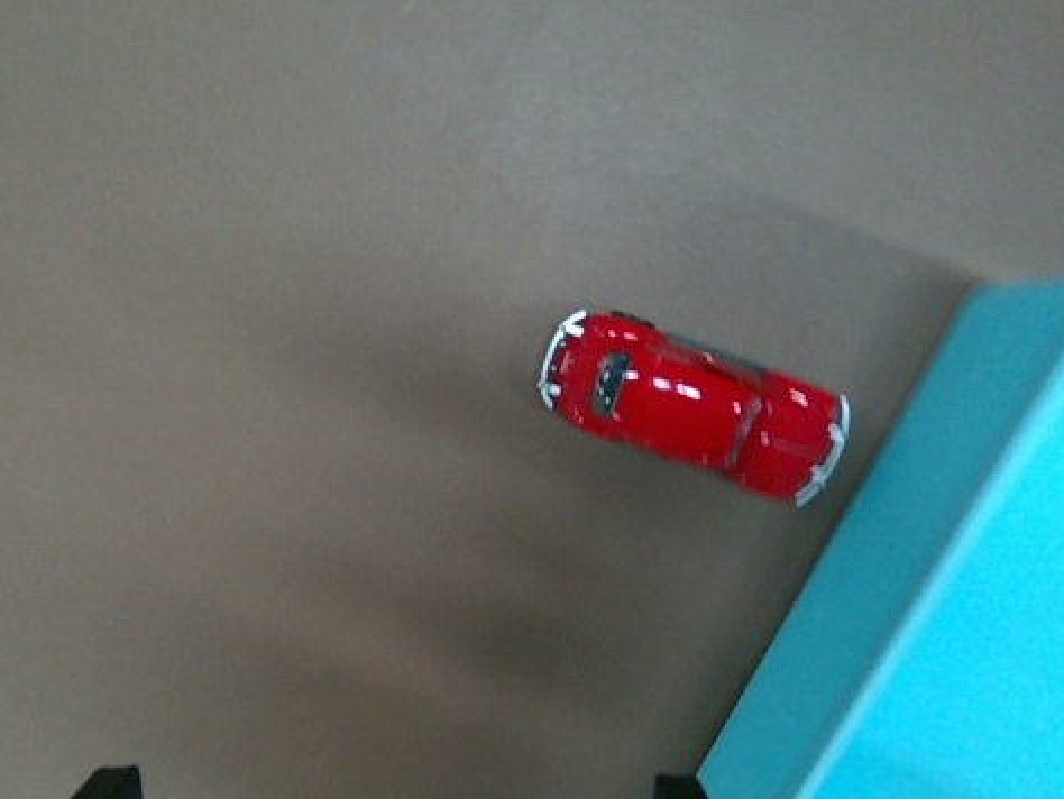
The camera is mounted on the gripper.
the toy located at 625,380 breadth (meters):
0.044
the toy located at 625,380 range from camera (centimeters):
30.3
